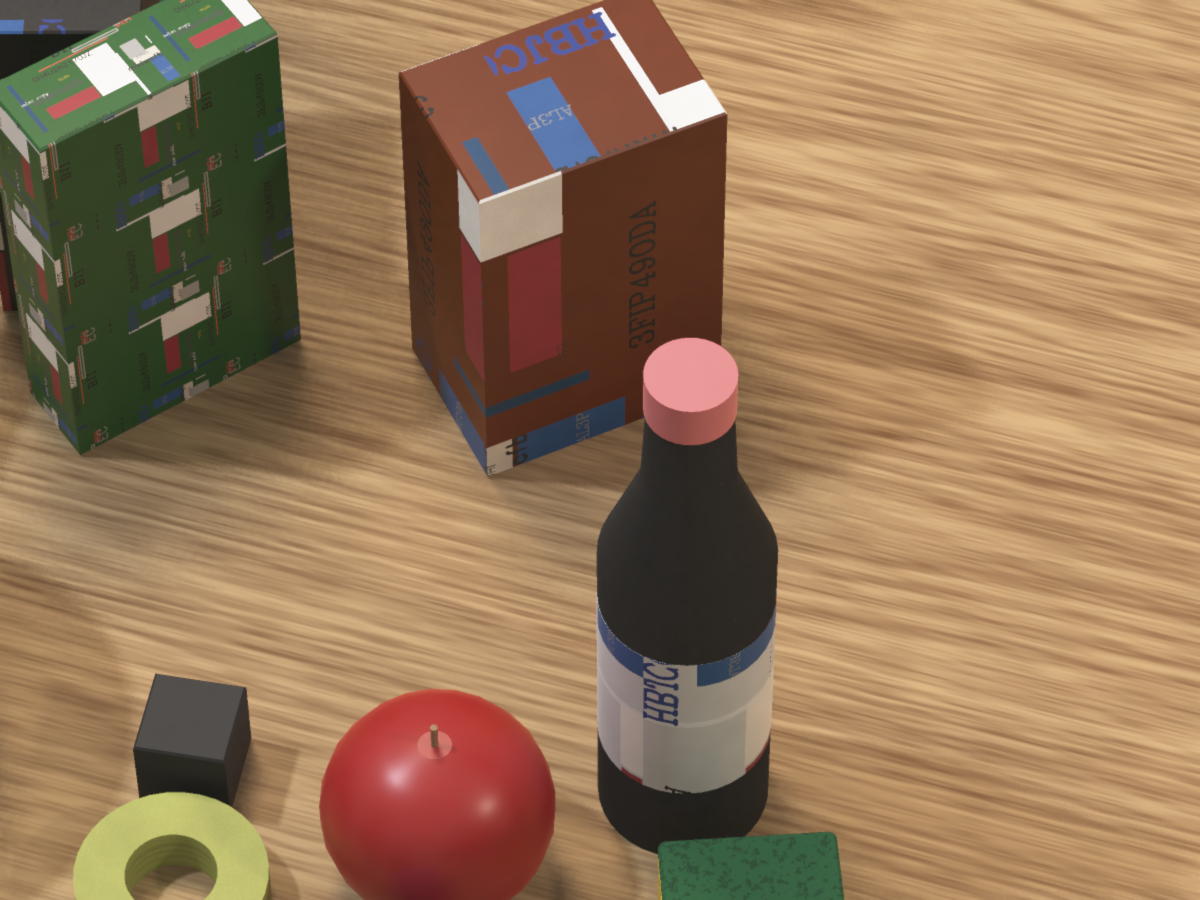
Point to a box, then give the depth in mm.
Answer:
(148, 213), 1809 mm

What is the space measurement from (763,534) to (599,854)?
16.3cm

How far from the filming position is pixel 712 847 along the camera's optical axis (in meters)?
1.732

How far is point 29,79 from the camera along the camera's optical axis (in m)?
1.770

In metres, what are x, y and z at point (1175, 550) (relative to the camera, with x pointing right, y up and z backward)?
(0.209, -0.037, -1.857)

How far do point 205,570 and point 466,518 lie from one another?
0.319 ft

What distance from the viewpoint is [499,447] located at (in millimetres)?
1867

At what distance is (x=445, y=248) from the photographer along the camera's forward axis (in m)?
1.818

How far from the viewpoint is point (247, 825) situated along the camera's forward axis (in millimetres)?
1761

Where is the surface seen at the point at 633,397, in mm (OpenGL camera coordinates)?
(12, 19, -1881)

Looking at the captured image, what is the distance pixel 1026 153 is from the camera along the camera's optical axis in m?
1.975

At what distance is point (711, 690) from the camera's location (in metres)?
1.697

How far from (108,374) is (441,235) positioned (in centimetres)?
13.9

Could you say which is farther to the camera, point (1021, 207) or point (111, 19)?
point (1021, 207)

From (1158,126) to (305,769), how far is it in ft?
1.444

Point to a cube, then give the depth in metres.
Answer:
[192, 738], 1.767 metres

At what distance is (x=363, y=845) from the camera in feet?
5.621

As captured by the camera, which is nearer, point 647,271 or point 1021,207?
point 647,271
